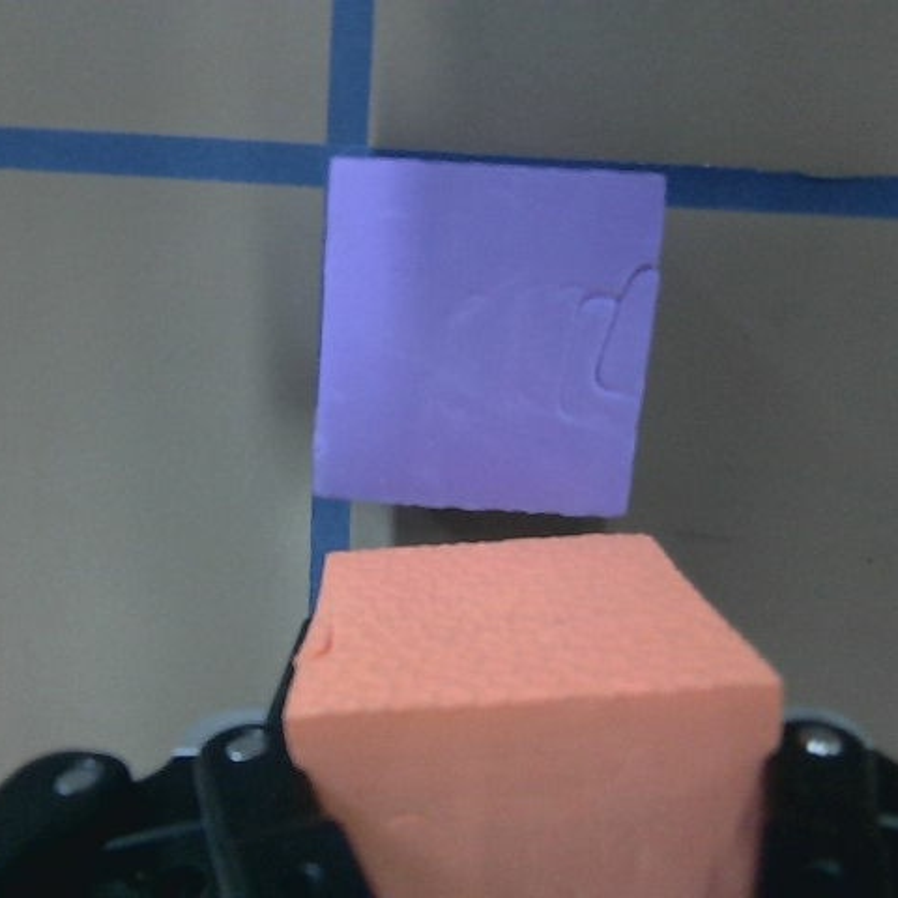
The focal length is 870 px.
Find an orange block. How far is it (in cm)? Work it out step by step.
Position in the image: (522, 719)
Edge pixels: (285, 716), (781, 716)
Size in the image = 781 - 285 = 496 px
Physical size ≈ 6.1 cm
Depth = focal length · physical size / size in the image = 870 · 6.1 / 496 = 10.7 cm
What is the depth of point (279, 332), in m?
0.215
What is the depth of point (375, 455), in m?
0.157
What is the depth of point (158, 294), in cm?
21.6
